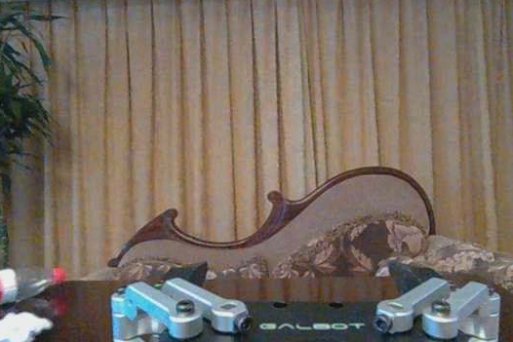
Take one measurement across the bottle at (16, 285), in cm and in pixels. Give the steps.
Actual span ~ 5.8 cm
Edges: (13, 269), (20, 299)
Span in the image = sqrt((20 - 13)**2 + (299 - 269)**2) = 31 px
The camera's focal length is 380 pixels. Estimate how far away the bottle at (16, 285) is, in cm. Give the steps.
Distance = focal length * actual span / span in the image = 380 * 5.8 / 31 = 71.1 cm
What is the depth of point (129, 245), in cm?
203.4
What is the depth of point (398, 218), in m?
1.70
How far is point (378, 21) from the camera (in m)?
2.54
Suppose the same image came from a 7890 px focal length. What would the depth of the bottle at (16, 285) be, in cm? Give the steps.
Distance = focal length * actual span / span in the image = 7890 * 5.8 / 31 = 1476.2 cm
